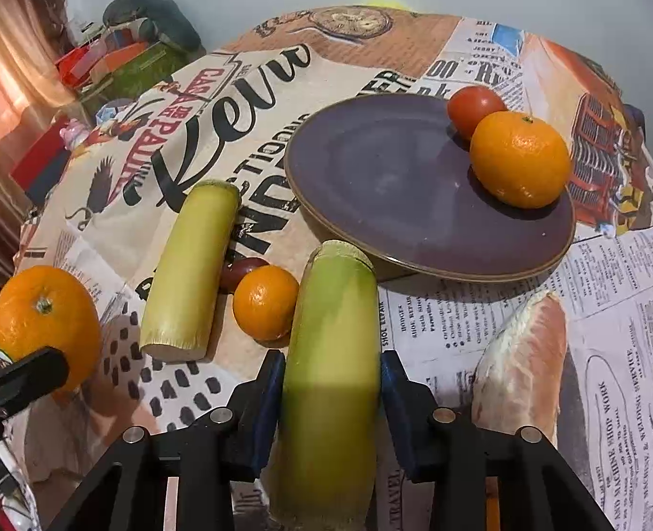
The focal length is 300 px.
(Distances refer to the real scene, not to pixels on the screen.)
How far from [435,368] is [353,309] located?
0.048 meters

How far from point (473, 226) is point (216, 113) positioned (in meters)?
0.243

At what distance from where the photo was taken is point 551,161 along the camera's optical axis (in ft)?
0.405

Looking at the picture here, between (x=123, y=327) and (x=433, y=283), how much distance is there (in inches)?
7.11

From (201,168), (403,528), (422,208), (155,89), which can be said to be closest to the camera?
(403,528)

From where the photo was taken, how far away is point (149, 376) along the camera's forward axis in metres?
0.130

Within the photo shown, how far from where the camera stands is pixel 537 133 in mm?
126

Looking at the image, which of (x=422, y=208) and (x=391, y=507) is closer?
(x=391, y=507)

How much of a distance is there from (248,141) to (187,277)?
150 millimetres

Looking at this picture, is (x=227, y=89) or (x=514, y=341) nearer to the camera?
(x=514, y=341)

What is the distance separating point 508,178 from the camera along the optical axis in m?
0.139

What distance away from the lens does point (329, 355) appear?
97mm

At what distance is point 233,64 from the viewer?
33.2 cm

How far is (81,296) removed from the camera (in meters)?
0.103

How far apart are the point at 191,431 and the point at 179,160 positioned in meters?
0.233

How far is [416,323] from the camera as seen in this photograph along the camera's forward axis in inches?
5.13

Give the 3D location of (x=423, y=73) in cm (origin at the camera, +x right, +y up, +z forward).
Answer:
(10.9, 22.1, 27.7)

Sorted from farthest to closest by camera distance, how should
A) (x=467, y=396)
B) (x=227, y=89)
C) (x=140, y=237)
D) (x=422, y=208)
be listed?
1. (x=227, y=89)
2. (x=140, y=237)
3. (x=422, y=208)
4. (x=467, y=396)

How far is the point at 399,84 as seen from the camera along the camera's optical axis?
10.41 inches

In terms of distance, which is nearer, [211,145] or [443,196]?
[443,196]

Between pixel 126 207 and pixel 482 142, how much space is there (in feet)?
0.858

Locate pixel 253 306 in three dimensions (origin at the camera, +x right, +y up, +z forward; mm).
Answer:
(-31, -17, 121)

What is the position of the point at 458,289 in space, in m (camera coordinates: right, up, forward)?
(0.064, -0.011, 0.135)
